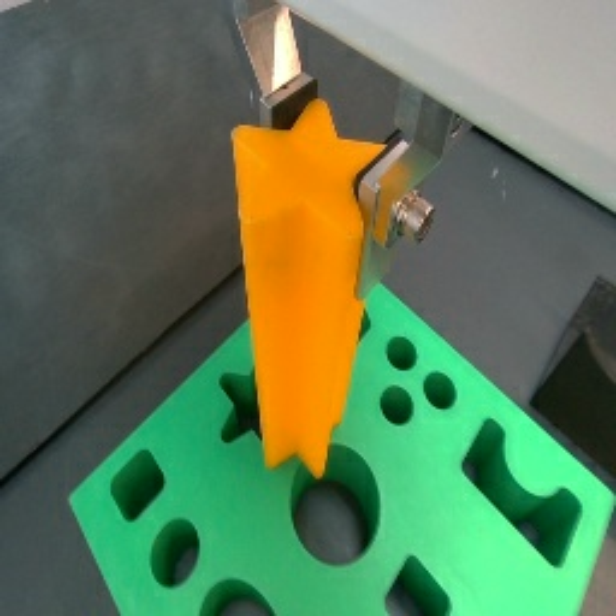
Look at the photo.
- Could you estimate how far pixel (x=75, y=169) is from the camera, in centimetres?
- 28.6 cm
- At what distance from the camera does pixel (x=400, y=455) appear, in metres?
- 0.233 m
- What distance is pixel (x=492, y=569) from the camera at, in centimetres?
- 20.4 cm
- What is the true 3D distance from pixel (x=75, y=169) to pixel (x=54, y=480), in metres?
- 0.175 m
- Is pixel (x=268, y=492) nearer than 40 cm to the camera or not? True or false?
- true
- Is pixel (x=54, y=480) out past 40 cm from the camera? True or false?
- false
